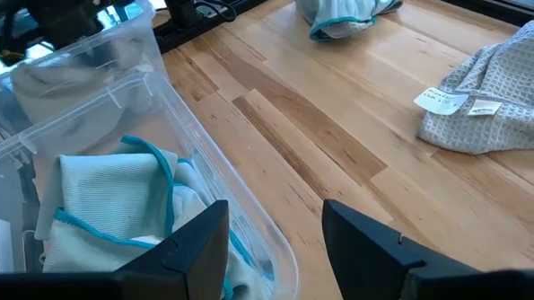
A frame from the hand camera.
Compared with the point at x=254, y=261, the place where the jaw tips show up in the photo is higher.
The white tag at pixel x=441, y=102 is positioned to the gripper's right.
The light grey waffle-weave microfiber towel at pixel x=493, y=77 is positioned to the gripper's right.
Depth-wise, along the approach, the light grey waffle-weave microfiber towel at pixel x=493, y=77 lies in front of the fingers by 28 cm.
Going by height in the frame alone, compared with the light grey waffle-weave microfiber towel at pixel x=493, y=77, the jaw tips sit lower.
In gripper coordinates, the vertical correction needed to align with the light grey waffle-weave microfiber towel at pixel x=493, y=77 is 3 cm up.
